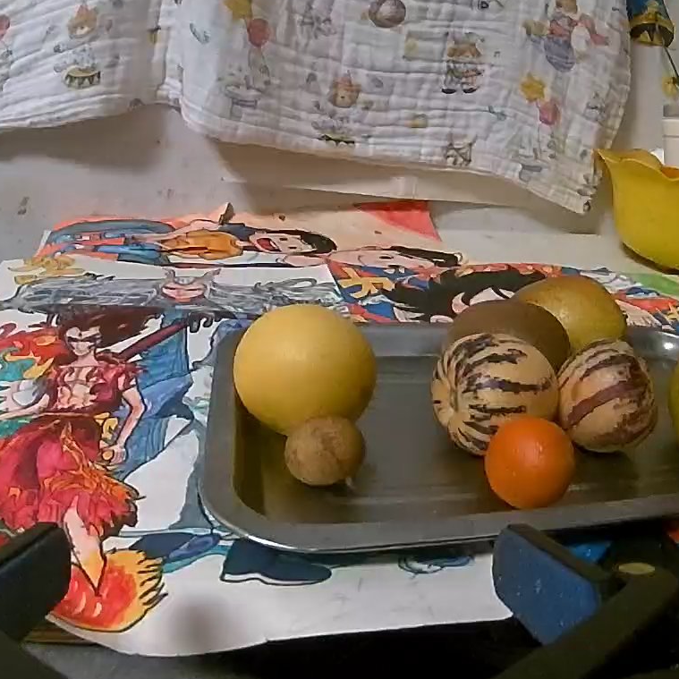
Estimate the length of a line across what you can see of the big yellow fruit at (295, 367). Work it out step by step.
Actual span ≈ 5.6 cm
Edges: (234, 380), (371, 352)
Span in the image = sqrt((371 - 234)^2 + (380 - 352)^2) = 140 px
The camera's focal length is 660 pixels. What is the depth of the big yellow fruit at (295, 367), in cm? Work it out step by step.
Distance from the camera = focal length * actual span / span in the image = 660 * 5.6 / 140 = 26.4 cm
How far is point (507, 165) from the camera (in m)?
0.621
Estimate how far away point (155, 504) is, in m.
0.242
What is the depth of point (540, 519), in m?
0.203
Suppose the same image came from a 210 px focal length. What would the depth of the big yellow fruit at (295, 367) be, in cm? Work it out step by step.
Distance from the camera = focal length * actual span / span in the image = 210 * 5.6 / 140 = 8.4 cm
